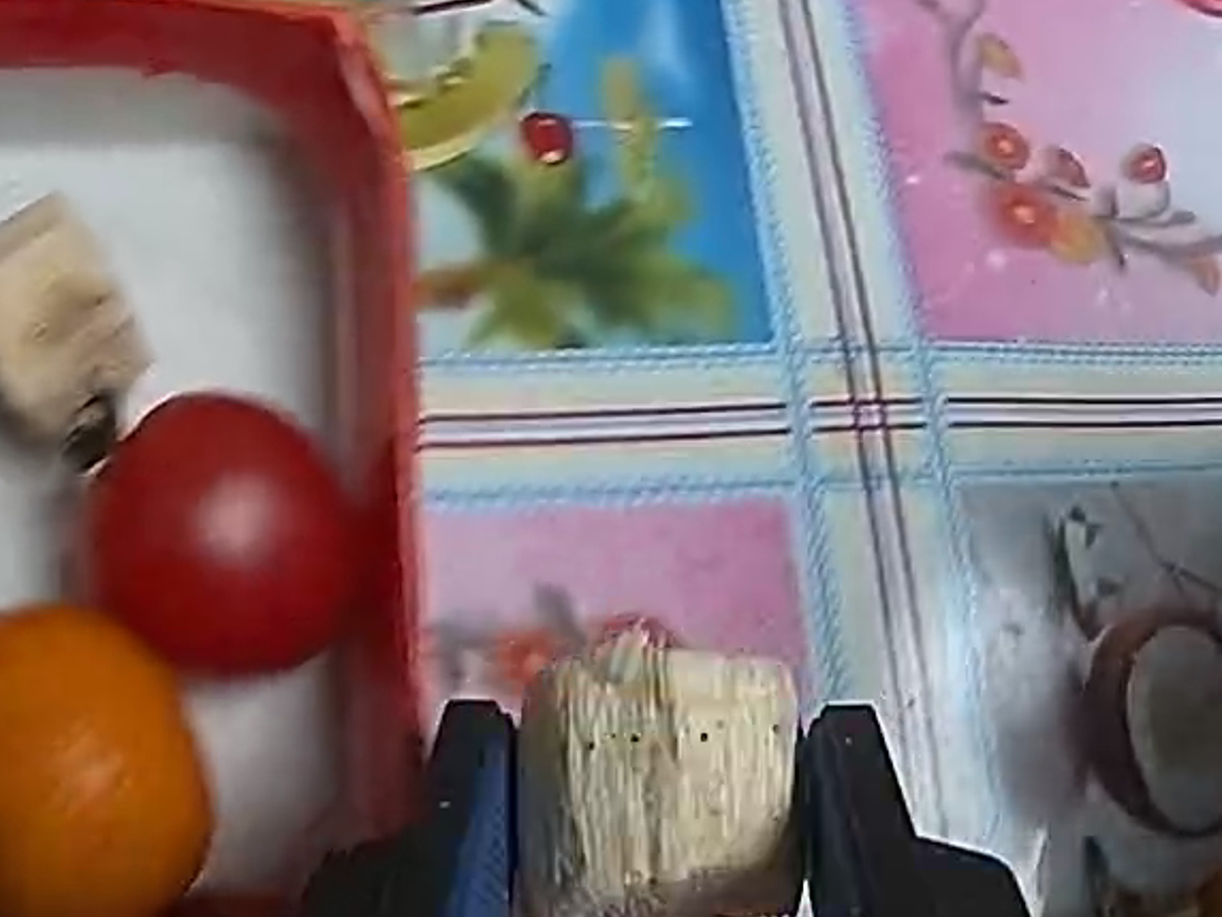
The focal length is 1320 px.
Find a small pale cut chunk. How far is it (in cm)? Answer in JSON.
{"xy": [656, 764], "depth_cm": 10.3}
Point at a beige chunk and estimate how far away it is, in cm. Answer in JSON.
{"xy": [28, 291], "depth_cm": 13.7}
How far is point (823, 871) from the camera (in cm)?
10.0
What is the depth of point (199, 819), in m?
0.12
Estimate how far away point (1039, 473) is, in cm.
18.1
